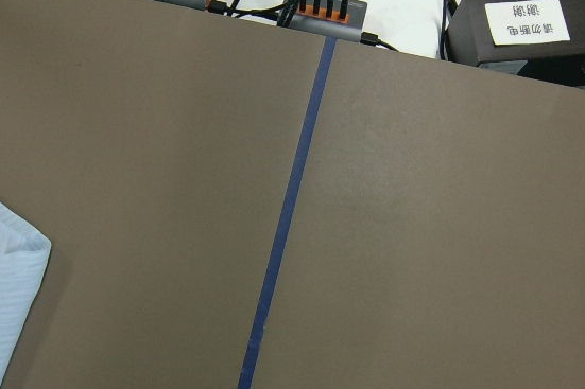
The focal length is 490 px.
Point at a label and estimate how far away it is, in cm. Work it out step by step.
Position in the image: (526, 22)
Edge pixels: (490, 25), (564, 19)
Span in the image = √((564 − 490)² + (25 − 19)²) = 74 px
Real span ≈ 7.8 cm
Distance from the camera = focal length × real span ÷ span in the image = 490 × 7.8 ÷ 74 = 51.6 cm
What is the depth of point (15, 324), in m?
0.381
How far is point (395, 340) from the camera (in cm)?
39.3
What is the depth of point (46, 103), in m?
0.433
